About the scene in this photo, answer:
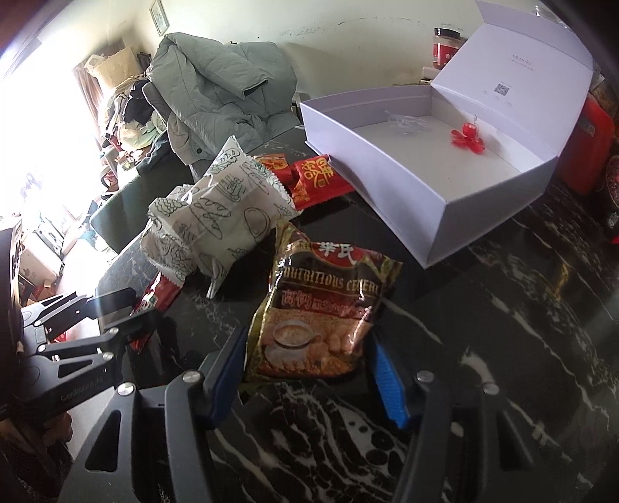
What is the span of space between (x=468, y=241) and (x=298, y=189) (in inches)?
5.89

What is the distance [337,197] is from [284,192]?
0.05 m

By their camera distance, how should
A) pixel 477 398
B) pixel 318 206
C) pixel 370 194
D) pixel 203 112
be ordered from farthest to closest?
pixel 203 112 > pixel 318 206 > pixel 370 194 > pixel 477 398

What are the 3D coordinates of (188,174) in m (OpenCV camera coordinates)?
(-0.495, -0.391, 0.850)

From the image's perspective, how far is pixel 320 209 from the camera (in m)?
0.20

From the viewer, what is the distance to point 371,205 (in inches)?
7.47

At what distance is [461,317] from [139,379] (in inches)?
9.45

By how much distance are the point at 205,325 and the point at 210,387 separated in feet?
0.32

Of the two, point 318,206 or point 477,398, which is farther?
point 318,206

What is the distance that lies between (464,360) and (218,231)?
0.573 feet

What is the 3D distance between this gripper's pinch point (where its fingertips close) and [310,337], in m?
0.02

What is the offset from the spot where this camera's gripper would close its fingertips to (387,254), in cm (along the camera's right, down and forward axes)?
(5.6, -4.7, 3.6)

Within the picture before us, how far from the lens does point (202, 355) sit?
14.5 centimetres

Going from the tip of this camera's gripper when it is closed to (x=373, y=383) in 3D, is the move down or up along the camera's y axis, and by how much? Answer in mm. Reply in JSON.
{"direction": "down", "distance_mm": 28}

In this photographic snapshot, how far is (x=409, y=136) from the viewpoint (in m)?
0.25

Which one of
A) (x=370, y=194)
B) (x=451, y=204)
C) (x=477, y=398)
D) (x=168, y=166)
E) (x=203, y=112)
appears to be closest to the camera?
(x=477, y=398)

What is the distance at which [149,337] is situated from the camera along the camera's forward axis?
0.16 m

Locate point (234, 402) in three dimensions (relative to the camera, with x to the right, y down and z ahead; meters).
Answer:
(-0.045, 0.082, 0.124)

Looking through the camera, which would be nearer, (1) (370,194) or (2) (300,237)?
(2) (300,237)

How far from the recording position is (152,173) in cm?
73.8

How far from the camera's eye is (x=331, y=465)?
95 mm

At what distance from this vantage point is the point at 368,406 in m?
0.11

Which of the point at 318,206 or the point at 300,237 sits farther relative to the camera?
the point at 318,206

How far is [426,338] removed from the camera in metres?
0.13

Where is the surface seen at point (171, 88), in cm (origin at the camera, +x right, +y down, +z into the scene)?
(-40.6, -53.7, 46.8)

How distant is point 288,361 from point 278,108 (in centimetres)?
89.4

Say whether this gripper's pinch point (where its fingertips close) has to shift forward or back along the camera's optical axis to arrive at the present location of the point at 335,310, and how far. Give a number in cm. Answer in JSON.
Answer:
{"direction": "back", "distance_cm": 1.8}
